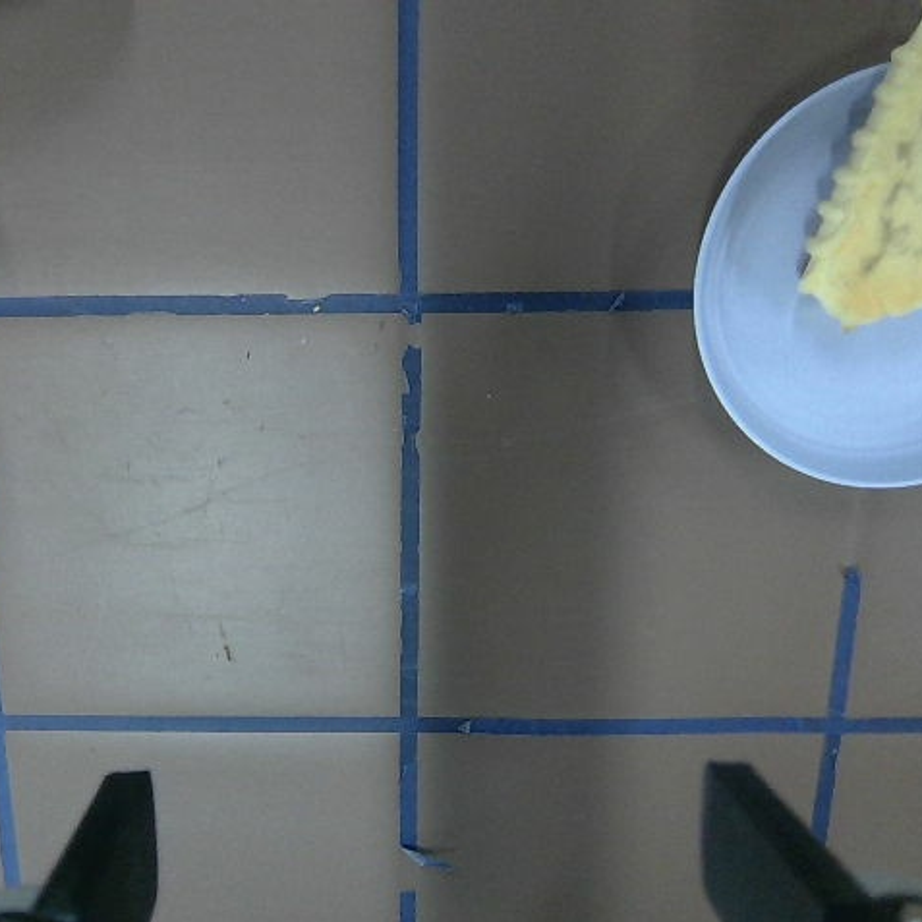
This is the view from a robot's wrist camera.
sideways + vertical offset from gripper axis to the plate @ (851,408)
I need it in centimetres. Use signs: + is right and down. [24.6, -5.5]
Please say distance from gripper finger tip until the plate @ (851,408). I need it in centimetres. 39.9
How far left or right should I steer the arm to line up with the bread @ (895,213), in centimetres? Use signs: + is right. 24.5
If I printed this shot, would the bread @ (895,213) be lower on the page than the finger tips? no
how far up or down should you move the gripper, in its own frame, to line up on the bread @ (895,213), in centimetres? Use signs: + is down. -14.9
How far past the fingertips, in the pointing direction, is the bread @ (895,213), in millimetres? 276
